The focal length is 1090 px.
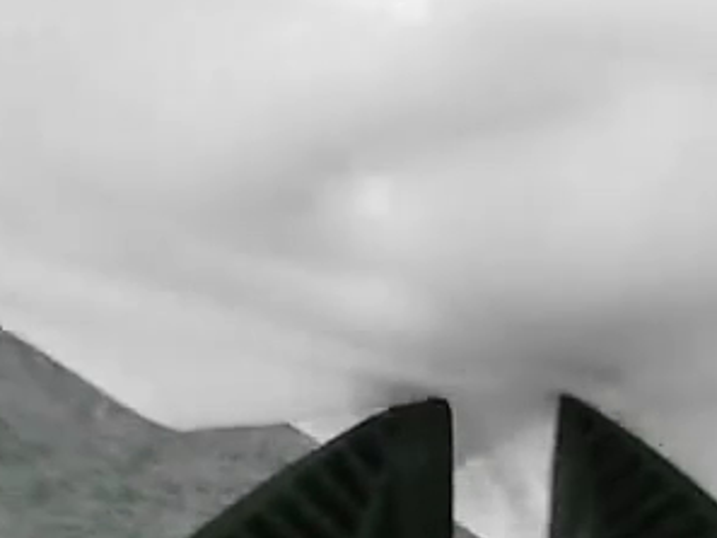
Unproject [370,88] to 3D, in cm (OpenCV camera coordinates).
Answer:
(0.1, -1.8, 10.9)

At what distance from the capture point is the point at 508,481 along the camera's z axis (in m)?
0.14

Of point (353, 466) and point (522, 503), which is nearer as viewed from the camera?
point (353, 466)

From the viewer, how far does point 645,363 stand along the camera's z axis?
0.13 meters

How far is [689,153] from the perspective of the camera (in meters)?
0.11

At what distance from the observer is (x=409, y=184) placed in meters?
0.12

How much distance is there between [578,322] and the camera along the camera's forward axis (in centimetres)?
12.3

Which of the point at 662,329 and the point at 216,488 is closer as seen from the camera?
the point at 662,329

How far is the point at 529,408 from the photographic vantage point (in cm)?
13.5

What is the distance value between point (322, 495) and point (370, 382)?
1.05 inches

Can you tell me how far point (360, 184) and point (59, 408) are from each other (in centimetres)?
6.0

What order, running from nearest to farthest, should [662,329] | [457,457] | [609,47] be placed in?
1. [609,47]
2. [662,329]
3. [457,457]

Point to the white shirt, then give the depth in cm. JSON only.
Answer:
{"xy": [505, 37], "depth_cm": 10.2}

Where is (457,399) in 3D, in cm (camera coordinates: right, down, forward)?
(1.2, 1.6, 13.7)

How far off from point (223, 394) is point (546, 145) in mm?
58

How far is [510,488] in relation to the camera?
0.15m

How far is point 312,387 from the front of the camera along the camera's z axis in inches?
5.54
